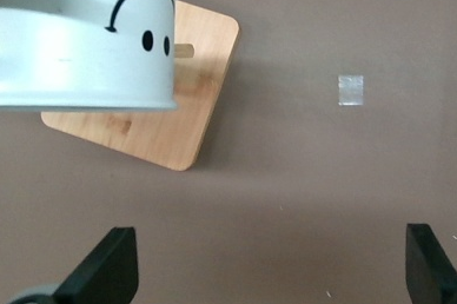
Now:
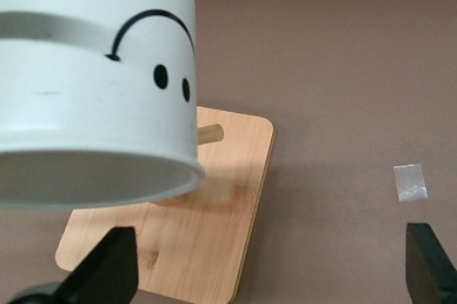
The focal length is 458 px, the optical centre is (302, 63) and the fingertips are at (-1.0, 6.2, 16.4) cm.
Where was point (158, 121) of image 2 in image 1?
[145, 78]
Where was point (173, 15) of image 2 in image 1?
out of view
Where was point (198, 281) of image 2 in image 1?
[164, 148]
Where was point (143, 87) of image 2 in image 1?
[133, 52]
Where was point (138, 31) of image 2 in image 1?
[130, 3]
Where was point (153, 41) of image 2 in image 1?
[142, 11]
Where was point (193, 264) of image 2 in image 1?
[161, 134]
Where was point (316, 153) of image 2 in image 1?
[274, 54]
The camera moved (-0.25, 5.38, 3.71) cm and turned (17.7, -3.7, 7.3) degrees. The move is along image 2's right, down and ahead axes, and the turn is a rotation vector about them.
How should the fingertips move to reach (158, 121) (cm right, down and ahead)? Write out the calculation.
Same point in image 1: (145, 78)
Lens distortion: small
Without the rotation = (145, 78) rotated by (-17.7, 3.7, -7.3) degrees = (181, 243)
Shift in y = 243 - 121 = 122 px
Pixels from centre = 243 - 63 = 180 px
Depth = (focal length * move down - pixels from centre * move ahead) / shift = (458 * 5.38 - 180 * 3.71) / 122 = (2464.04 - 667.8) / 122 = 1796.24 / 122 = 14.7 cm
Right of the camera = (x - centre x) * depth / focal length = (158 - 302) * 14.7 / 458 = -4.6 cm
Down from the camera = (y - centre y) * depth / focal length = (121 - 63) * 14.7 / 458 = 1.9 cm
From the fingertips = (right, down, depth) - fingertips = (-4.6, 1.9, 14.7) - (-1.0, 6.2, 16.4) = (-3.6, -4.3, -1.7) cm
Is that point where the fingertips would close? no
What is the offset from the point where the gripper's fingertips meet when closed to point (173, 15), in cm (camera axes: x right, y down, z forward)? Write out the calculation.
Same point in image 1: out of view, so can't triangulate
Depth by eye ≈ 17.2 cm
Right of the camera = (x - centre x) * depth / focal length = (173 - 302) * 17.2 / 458 = -4.8 cm
Down from the camera = (y - centre y) * depth / focal length = (15 - 63) * 17.2 / 458 = -1.8 cm
From the fingertips = (right, down, depth) - fingertips = (-4.8, -1.8, 17.2) - (-1.0, 6.2, 16.4) = (-3.8, -8.0, 0.8) cm
Is that point where the fingertips would close? no
